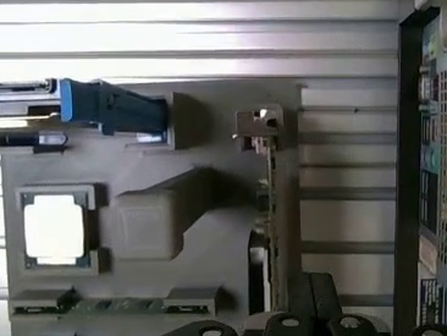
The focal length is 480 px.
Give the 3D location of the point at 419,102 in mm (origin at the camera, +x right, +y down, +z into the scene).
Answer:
(131, -43, 309)

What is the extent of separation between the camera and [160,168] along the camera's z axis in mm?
353

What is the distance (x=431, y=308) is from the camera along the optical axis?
0.32 m

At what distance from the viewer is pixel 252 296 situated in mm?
275

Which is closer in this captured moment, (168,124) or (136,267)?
(168,124)

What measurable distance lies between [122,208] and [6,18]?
235mm

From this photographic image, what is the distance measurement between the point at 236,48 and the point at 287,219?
0.421 feet

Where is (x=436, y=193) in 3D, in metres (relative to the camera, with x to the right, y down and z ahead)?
(0.128, 0.016, 0.278)

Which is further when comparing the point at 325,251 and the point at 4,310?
the point at 4,310

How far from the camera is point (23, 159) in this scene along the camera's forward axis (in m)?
0.37

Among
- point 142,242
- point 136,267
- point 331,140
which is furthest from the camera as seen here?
point 136,267

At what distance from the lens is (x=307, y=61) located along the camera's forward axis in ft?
1.11

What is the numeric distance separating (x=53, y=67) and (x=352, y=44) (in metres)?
0.22

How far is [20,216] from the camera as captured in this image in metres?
0.37

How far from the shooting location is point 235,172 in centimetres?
34.5

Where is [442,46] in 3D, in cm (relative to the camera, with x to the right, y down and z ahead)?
(12.7, -7.0, 26.6)

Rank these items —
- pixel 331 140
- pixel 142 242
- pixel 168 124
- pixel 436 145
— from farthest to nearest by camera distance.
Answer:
1. pixel 331 140
2. pixel 168 124
3. pixel 436 145
4. pixel 142 242

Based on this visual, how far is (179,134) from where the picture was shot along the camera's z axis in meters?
0.32

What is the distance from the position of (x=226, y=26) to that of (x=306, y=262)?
0.591 feet

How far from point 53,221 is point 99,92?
173mm

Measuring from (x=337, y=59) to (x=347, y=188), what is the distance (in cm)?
9.3

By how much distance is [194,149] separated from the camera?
0.35m

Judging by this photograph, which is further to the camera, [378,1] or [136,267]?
[136,267]
